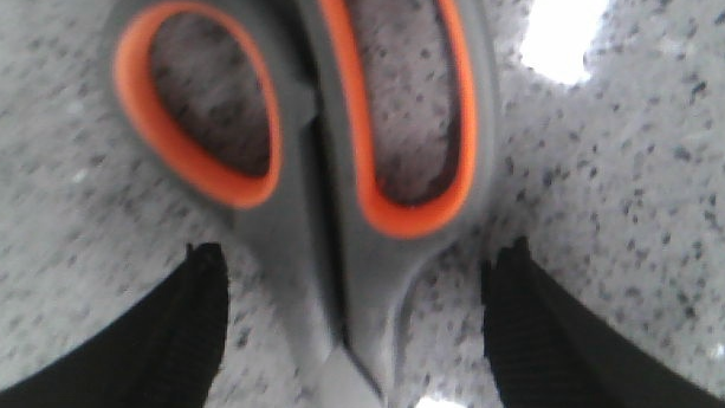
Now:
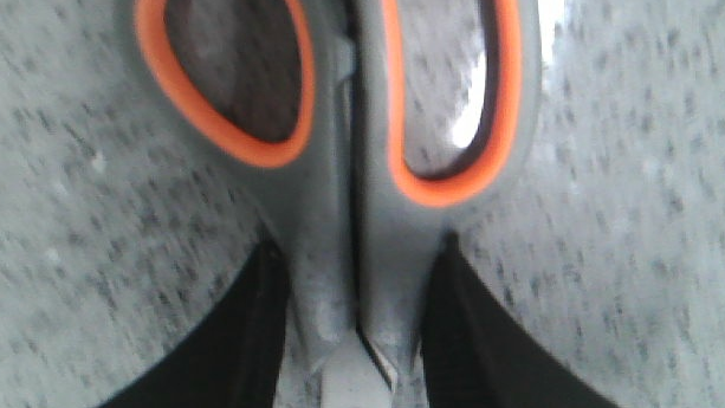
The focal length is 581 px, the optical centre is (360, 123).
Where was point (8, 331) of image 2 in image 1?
[64, 220]
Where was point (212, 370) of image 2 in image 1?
on the gripper
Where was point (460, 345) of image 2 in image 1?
on the gripper
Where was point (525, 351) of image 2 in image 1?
on the gripper
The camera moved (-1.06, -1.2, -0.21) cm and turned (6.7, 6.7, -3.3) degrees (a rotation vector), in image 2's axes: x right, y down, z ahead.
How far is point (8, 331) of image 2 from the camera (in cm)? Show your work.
In image 1: (64, 220)
Lens distortion: small
With the camera's turn undone = (64, 220) rotated by (-6.7, -6.7, 3.3) degrees = (-45, 280)
Parallax in x = -45 - 8 = -53 px
Pixels from centre = -45 - 360 = -405 px
Depth = (focal length * move right - pixels from centre * move ahead) / parallax = (581 * (-1.06) - (-405) * (-0.21)) / (-53) = (-615.86 - 85.05) / (-53) = -700.91 / (-53) = 13.2 cm
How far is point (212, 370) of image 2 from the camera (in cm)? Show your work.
In image 1: it moves with the camera, so can't triangulate
Depth: about 7.1 cm
